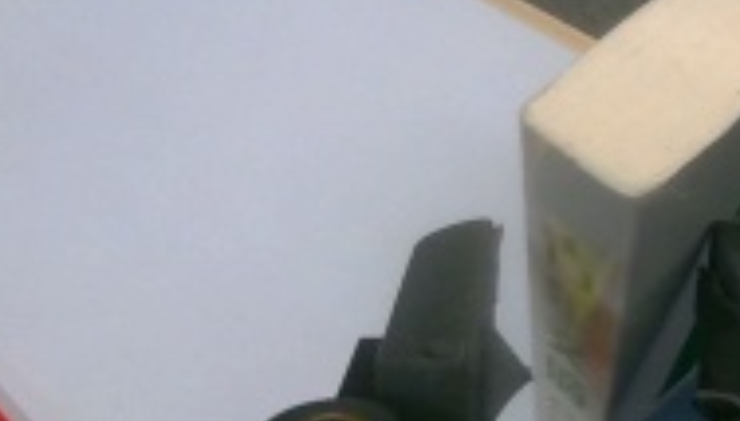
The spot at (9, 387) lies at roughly 38 centimetres from the camera.
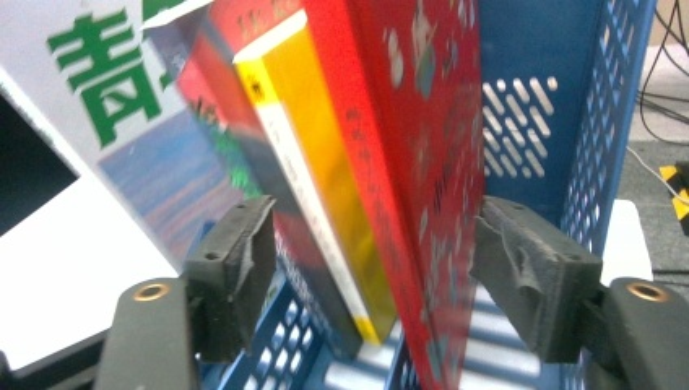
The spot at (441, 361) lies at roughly 18 centimetres from the camera.
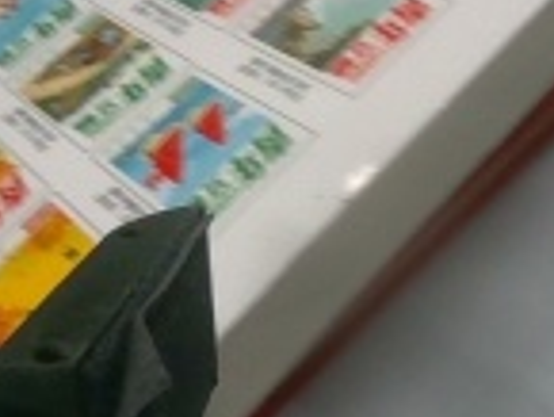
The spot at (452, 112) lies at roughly 15 centimetres from the camera.
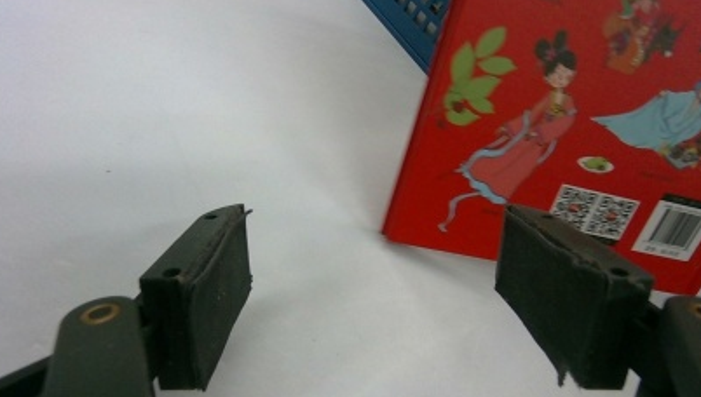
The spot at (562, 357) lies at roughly 7 centimetres from the camera.
